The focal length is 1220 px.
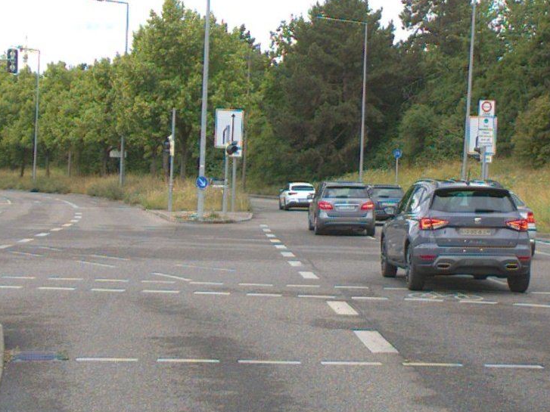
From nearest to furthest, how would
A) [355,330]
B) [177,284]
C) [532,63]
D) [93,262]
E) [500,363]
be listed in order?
[500,363] < [355,330] < [177,284] < [93,262] < [532,63]

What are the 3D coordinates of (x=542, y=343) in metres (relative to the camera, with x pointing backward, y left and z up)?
(-11.72, -2.55, -1.25)

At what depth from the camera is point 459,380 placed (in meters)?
9.39

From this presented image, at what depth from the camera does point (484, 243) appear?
1641 centimetres

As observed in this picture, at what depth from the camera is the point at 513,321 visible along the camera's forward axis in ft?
44.0

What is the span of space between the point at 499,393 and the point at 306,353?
2.28m

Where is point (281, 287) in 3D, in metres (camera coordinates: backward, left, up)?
(-17.20, -0.09, -1.09)

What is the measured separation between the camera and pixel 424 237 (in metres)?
16.7

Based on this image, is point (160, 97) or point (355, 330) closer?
point (355, 330)

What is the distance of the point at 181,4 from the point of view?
2490 inches

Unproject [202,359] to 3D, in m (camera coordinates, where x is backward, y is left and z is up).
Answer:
(-10.21, 0.61, -1.22)

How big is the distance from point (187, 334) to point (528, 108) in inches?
2654

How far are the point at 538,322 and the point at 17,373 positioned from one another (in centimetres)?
638

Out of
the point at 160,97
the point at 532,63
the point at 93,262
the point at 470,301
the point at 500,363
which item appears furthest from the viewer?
the point at 532,63

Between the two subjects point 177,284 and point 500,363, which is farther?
point 177,284

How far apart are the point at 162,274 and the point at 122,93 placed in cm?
5101

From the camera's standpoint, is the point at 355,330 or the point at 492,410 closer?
the point at 492,410

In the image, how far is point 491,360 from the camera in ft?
34.3

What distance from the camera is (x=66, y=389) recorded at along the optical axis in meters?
8.69

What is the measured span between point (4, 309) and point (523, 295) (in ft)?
23.6

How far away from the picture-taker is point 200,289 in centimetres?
1670

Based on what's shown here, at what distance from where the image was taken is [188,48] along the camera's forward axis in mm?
61856

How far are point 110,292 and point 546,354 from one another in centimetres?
683
